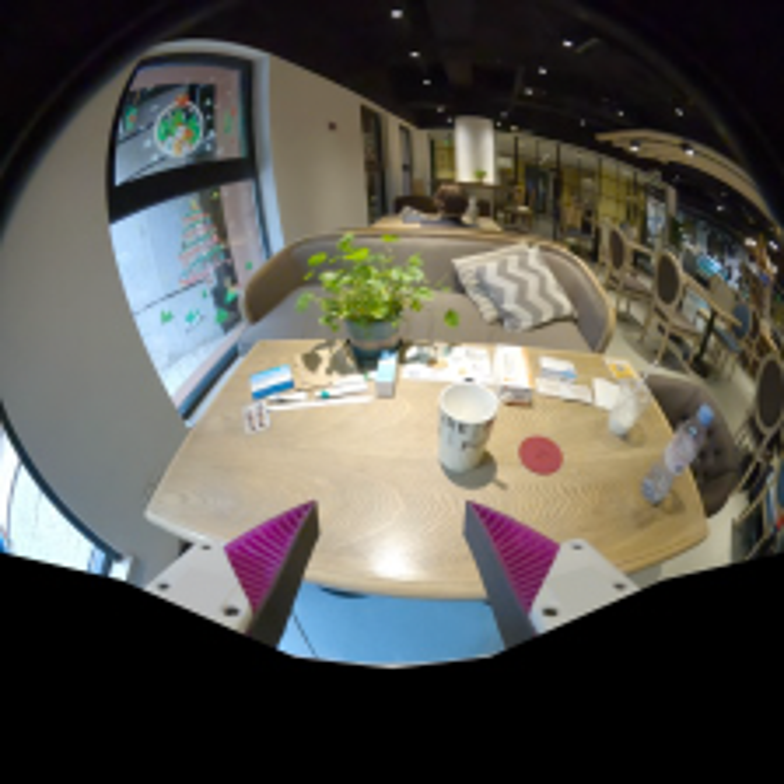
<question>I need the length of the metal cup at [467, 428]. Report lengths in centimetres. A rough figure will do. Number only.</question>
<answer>15</answer>
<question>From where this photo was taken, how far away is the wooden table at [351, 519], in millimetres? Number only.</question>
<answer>443</answer>
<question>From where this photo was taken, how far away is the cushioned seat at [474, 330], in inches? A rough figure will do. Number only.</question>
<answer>51</answer>
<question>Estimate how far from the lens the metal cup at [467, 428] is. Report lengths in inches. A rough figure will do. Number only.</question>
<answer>17</answer>
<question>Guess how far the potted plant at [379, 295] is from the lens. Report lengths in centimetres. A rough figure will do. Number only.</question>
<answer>63</answer>
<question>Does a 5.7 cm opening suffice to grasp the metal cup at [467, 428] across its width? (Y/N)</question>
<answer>N</answer>
